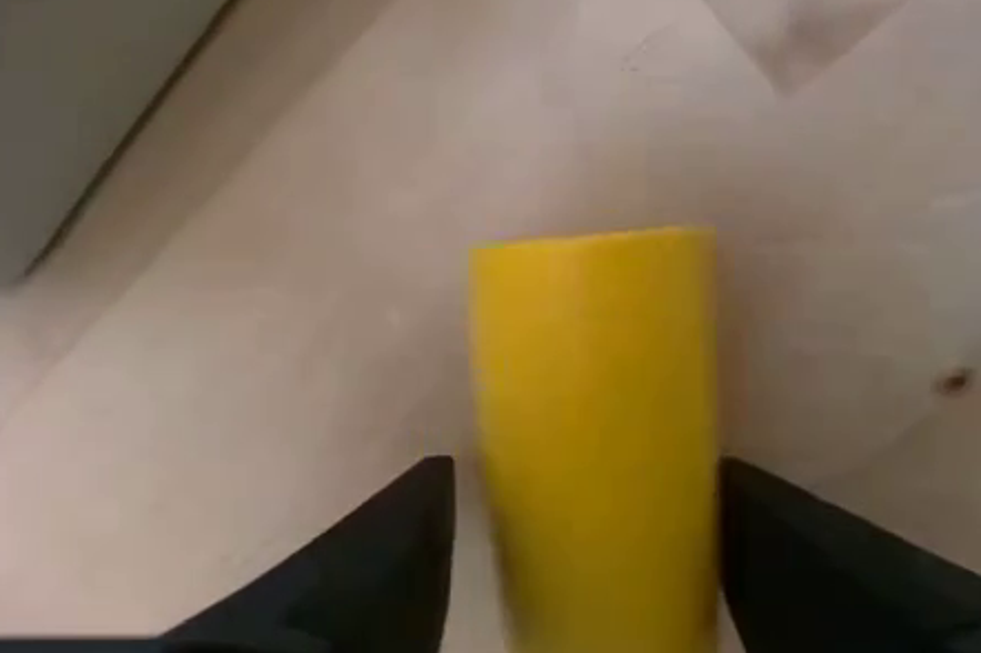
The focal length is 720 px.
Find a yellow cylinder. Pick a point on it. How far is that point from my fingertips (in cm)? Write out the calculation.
Where the fingertips would meet: at (576, 497), depth ≈ 11.0 cm
Yellow cylinder: at (589, 305), depth ≈ 7.7 cm
Ahead = object depth - fingertip depth = 7.7 - 11.0 = -3.3 cm
Right of the fingertips ≈ -0.2 cm
Down from the fingertips ≈ -2.6 cm
Distance = sqrt(ahead^2 + right^2 + down^2) = sqrt((-3.3)^2 + (-0.2)^2 + (-2.6)^2) = 4.2 cm
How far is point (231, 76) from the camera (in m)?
0.101
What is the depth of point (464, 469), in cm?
10.9
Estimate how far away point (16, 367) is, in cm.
11.8
